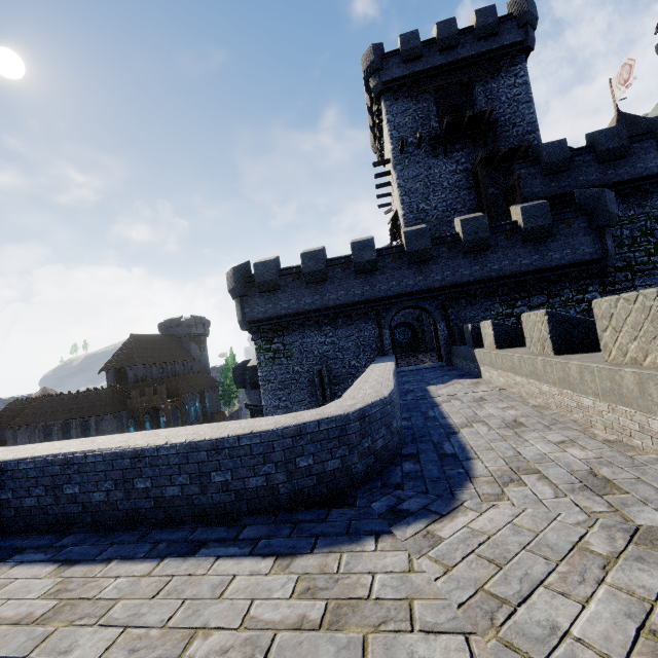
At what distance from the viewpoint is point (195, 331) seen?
6812 cm

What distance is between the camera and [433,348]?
1415 inches

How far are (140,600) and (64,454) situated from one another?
2.79 meters

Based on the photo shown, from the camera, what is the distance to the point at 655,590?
2.16 metres

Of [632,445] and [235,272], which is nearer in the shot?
[632,445]

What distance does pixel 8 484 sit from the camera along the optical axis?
4.73 metres

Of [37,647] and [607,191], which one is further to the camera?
[607,191]

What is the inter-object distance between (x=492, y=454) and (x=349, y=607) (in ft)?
10.8

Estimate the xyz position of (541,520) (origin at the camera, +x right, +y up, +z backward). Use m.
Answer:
(2.00, -1.81, -3.11)

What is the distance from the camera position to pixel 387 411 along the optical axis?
5219 mm

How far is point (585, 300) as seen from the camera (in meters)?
17.3

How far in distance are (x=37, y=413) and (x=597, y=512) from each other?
6008 cm

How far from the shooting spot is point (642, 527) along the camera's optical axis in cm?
282

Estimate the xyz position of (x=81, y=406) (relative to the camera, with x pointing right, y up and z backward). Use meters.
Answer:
(-32.72, -10.27, -43.53)

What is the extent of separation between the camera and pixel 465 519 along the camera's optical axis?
3312 millimetres

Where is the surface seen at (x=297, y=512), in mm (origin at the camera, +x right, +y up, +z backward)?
(-378, -2209, -3961)

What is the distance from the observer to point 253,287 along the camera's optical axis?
66.8ft

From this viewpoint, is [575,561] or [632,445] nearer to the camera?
[575,561]

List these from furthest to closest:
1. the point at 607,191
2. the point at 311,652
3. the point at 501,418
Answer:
the point at 607,191
the point at 501,418
the point at 311,652

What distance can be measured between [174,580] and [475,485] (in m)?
3.38

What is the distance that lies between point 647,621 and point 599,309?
14.3ft

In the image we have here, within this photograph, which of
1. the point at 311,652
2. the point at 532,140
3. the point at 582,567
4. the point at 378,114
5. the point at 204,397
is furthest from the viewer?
the point at 204,397

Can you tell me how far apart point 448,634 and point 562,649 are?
0.62 meters
